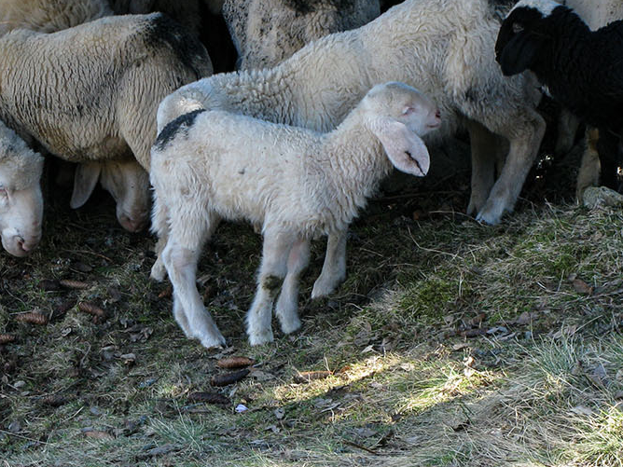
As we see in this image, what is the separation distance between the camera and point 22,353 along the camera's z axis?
6.43 m

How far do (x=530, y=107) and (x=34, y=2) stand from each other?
313cm

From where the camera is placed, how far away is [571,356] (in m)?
5.20

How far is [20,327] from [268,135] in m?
1.78

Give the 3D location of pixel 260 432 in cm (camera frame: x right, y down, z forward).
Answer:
(-21, 80, 524)

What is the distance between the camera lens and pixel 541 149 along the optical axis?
7.84 m

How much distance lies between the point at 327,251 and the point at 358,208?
0.57 meters

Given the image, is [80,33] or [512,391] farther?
[80,33]

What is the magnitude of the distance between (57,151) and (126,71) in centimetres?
71

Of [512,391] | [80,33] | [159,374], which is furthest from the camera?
[80,33]

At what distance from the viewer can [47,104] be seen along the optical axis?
7.34m

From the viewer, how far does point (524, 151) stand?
22.2 feet

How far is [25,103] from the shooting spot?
740 cm

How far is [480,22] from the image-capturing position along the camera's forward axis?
258 inches

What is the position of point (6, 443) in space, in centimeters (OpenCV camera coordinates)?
(-131, 90, 548)

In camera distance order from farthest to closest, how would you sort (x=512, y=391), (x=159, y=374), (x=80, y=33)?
(x=80, y=33)
(x=159, y=374)
(x=512, y=391)

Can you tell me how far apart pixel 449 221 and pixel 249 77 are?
1290 mm

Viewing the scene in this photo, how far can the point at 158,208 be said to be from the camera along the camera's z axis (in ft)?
20.6

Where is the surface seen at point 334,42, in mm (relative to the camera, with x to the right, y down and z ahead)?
(115, -987, 6739)

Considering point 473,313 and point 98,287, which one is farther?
point 98,287

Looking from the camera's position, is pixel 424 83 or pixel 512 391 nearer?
pixel 512 391

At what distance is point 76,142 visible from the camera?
24.2 ft

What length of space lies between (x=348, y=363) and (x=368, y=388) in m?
0.29
